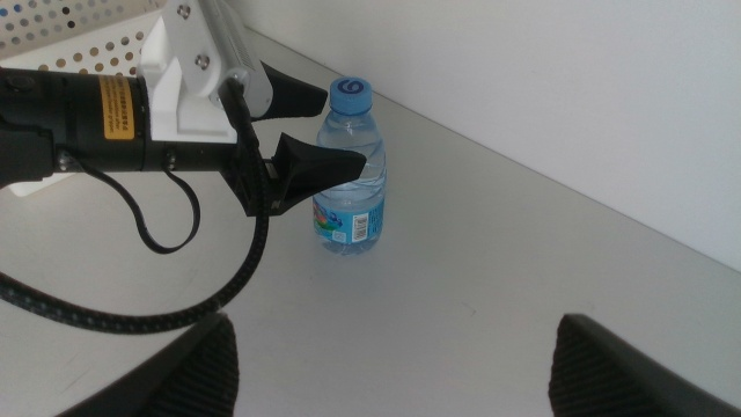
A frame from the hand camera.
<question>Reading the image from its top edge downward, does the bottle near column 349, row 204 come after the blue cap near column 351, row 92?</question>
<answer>yes</answer>
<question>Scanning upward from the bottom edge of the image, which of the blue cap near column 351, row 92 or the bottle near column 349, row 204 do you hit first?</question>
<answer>the bottle</answer>
